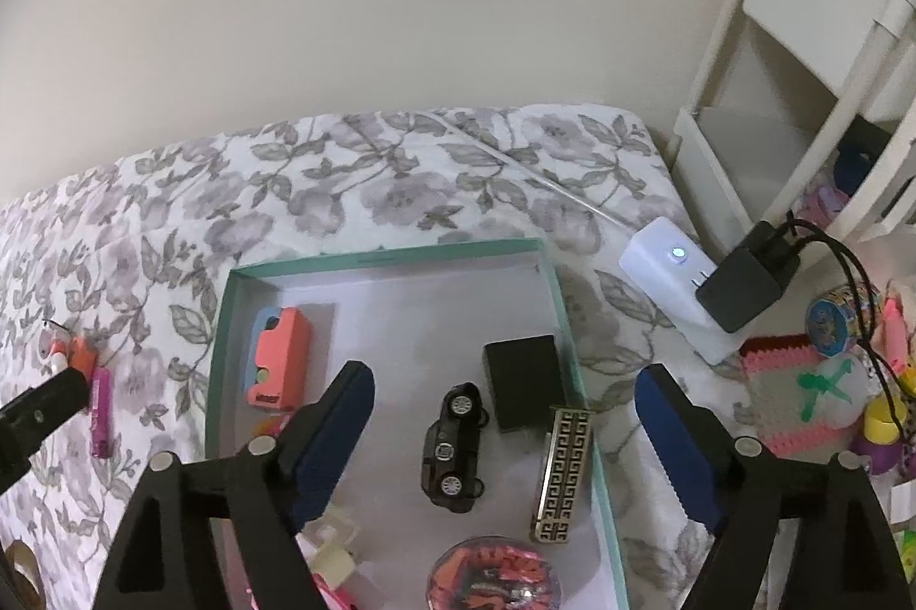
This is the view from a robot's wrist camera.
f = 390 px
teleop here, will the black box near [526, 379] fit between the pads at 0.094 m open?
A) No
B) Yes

B

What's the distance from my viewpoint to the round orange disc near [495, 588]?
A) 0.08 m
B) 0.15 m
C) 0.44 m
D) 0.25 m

B

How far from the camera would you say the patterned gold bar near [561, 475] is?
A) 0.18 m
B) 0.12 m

A

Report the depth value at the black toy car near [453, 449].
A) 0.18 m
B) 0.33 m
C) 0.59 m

A

